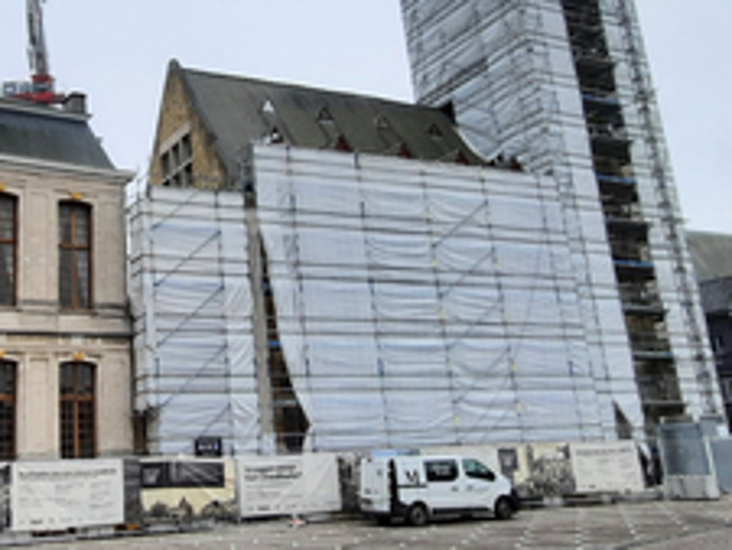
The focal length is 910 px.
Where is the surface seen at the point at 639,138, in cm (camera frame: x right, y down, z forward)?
(1109, -588, 4042)

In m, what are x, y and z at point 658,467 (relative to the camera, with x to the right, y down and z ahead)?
(9.92, 6.59, 35.17)

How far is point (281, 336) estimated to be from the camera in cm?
2785

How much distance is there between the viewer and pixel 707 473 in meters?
32.7

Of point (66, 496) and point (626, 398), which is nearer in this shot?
point (66, 496)

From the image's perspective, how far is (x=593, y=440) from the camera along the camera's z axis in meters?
32.8

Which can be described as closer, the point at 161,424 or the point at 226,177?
the point at 161,424

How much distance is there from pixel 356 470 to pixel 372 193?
9451 millimetres

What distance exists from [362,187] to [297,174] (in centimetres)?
243

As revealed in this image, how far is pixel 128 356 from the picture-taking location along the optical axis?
2681 centimetres

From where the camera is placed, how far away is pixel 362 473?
24701 mm

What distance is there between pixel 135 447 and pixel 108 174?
8426 millimetres

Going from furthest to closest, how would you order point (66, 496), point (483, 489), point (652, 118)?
1. point (652, 118)
2. point (483, 489)
3. point (66, 496)

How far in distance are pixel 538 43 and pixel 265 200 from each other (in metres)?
15.0

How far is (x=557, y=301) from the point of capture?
3399cm

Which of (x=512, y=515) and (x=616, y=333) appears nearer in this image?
(x=512, y=515)

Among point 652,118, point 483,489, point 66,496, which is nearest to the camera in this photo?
point 66,496

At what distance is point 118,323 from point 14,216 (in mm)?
4540

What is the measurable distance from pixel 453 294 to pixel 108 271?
11.7 m

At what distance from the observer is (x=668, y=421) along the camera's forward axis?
36.6 metres

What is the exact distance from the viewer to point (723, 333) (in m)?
57.7

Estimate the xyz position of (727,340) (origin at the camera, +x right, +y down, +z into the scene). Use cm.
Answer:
(2012, 345, 5751)

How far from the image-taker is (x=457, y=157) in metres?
38.6
